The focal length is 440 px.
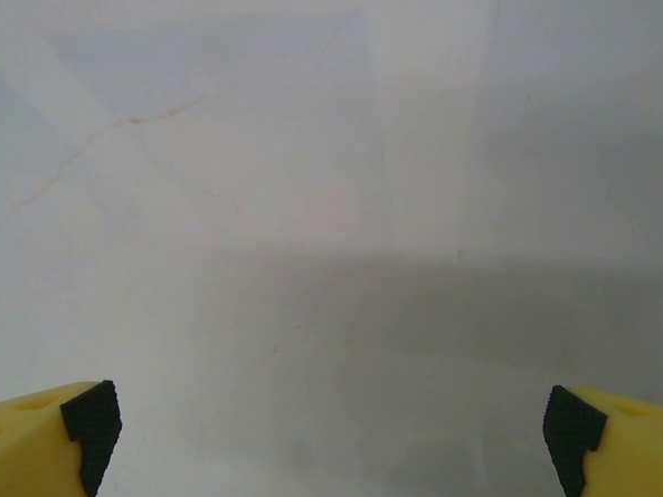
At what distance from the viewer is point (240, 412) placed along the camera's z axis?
6.38 inches

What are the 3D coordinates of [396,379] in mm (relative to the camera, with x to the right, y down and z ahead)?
(23, 47, 157)

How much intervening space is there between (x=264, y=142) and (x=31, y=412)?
0.551ft

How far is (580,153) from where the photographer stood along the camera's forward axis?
185 mm

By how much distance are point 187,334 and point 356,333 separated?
7.0 centimetres

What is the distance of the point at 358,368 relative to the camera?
0.162 m

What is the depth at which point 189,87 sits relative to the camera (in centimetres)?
25.1

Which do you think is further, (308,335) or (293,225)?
(293,225)

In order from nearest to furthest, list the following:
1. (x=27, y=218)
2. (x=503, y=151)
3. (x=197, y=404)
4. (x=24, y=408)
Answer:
(x=24, y=408)
(x=197, y=404)
(x=503, y=151)
(x=27, y=218)

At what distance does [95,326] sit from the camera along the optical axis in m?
0.190

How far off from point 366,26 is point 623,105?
0.136 meters

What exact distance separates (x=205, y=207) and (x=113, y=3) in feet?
0.680

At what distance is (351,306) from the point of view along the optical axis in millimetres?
173

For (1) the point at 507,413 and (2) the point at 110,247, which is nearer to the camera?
(1) the point at 507,413

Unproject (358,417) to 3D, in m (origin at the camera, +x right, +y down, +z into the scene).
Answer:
(0.009, 0.059, 0.154)

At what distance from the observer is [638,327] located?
0.150 meters

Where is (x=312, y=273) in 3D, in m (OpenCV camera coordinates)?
(-0.008, 0.010, 0.183)

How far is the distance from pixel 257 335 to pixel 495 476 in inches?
3.81

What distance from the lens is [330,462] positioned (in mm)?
149

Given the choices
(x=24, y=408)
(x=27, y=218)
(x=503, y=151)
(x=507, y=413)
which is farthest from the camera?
(x=27, y=218)

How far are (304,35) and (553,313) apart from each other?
19.9 cm

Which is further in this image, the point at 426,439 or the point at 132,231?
the point at 132,231

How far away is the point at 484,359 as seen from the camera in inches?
6.09
